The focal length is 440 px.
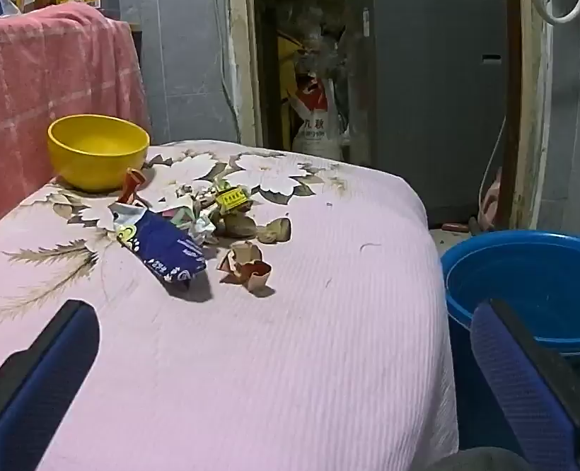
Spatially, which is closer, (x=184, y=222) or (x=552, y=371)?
(x=552, y=371)

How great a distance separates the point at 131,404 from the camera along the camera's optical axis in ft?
0.76

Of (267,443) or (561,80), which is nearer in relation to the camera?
(267,443)

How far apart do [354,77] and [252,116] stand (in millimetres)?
749

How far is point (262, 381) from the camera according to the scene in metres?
0.25

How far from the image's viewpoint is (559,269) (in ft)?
1.74

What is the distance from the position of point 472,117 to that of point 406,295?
115.4 centimetres

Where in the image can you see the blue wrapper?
(167, 254)

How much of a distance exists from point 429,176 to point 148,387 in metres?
1.31

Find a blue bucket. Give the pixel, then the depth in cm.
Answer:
(548, 290), 54.7 cm

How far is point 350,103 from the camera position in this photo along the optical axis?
5.644ft

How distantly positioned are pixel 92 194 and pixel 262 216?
22.0 cm

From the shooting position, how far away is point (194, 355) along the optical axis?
27.2 cm

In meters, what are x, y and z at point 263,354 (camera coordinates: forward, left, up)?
(0.275, 0.017, -0.078)

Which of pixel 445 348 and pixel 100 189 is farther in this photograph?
pixel 100 189

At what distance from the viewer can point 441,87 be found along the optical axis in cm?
125.6

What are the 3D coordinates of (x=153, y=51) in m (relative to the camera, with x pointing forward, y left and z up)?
(0.891, 0.313, 0.414)

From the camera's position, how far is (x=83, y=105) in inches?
24.53

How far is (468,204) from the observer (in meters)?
1.43
